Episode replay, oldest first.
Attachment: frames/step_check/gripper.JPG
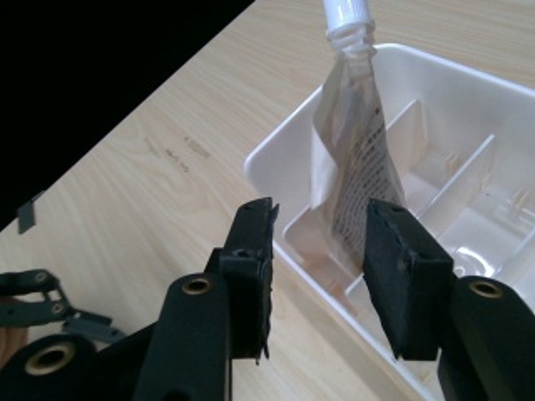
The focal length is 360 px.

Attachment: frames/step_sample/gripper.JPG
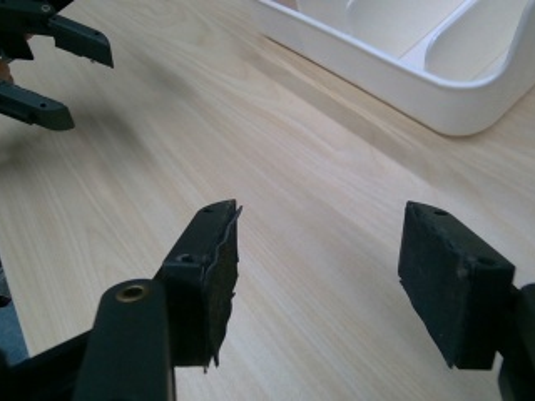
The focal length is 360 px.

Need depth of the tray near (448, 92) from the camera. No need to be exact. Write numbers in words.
Seventeen centimetres
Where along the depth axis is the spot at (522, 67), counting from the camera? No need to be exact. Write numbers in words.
Sixteen centimetres
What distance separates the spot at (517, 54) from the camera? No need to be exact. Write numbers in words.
Fifteen centimetres
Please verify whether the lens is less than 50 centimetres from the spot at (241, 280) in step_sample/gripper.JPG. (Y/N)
Y
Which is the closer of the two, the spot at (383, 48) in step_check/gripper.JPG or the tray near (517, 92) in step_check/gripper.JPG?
The tray near (517, 92) in step_check/gripper.JPG
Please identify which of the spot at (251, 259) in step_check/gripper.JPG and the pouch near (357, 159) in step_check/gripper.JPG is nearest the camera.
The spot at (251, 259) in step_check/gripper.JPG
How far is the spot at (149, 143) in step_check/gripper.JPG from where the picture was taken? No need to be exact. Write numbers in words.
Forty-three centimetres
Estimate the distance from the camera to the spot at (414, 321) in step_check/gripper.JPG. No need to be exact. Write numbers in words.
Seven centimetres
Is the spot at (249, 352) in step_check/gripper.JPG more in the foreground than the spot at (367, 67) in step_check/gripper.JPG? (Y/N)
Y
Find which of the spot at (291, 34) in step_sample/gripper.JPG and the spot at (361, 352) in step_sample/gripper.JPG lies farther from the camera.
The spot at (291, 34) in step_sample/gripper.JPG
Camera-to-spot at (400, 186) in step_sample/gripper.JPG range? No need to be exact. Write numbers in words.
Twenty centimetres
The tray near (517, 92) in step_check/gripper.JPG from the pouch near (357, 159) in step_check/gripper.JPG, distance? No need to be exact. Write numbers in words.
Ten centimetres
